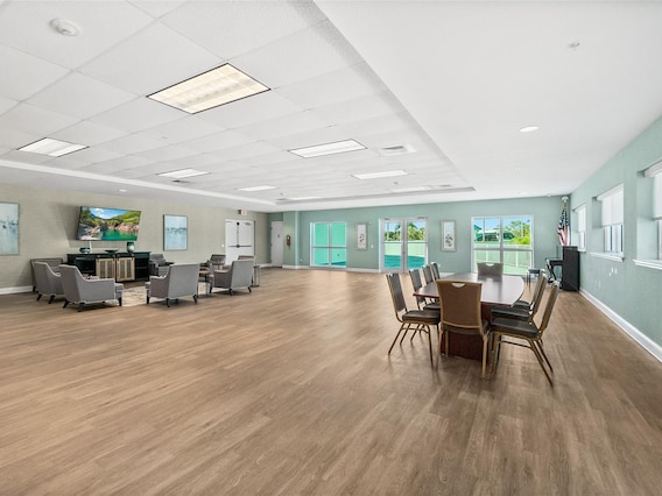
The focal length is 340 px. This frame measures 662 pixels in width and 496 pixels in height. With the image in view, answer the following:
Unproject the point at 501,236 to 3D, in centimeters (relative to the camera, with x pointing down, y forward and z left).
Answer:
(-39, 1216, -595)

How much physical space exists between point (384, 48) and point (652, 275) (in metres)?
4.20

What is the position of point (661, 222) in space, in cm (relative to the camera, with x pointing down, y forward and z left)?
(-32, 455, -423)

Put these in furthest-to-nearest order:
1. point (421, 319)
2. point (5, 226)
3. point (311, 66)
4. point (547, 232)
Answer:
point (547, 232) → point (5, 226) → point (421, 319) → point (311, 66)

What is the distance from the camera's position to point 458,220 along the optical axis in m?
12.7

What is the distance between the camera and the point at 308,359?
3.83 m

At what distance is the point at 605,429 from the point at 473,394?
0.86 m

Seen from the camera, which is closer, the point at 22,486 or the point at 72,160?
the point at 22,486

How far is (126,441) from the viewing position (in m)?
2.20

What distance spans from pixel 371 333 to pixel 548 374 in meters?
2.15

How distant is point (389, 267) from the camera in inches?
556

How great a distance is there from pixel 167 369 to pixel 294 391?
1.45m

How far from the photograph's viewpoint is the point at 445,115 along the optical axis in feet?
13.0

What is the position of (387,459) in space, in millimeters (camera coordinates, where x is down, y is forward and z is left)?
(1279, 2071, -338)

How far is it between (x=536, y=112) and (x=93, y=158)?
705 cm

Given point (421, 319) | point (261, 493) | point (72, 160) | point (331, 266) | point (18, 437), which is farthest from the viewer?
point (331, 266)

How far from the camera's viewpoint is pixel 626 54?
2644 mm

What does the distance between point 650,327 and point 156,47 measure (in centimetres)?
605

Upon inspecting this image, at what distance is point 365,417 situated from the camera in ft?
8.42

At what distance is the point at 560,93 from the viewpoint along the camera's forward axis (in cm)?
335

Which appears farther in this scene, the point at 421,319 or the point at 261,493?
the point at 421,319

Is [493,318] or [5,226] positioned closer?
[493,318]

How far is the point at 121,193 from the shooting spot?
993cm
